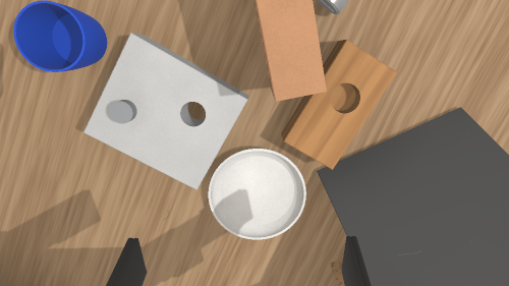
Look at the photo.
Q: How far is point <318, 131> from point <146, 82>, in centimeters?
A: 9.4cm
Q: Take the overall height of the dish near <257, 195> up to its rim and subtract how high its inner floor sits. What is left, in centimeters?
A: 0.7cm
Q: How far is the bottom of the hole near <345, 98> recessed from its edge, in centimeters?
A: 0.9cm
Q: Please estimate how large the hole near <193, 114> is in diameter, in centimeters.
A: 1.3cm
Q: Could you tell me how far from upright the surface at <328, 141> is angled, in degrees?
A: 90°
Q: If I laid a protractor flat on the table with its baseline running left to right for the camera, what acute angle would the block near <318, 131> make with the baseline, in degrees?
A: 60°
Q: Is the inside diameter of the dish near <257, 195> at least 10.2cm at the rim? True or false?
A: False
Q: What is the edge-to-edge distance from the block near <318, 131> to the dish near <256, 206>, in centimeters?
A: 0.9cm
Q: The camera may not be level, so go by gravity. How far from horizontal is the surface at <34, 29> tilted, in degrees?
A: 87°
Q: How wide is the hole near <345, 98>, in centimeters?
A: 1.6cm
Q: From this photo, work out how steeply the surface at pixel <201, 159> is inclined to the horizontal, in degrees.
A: 0°
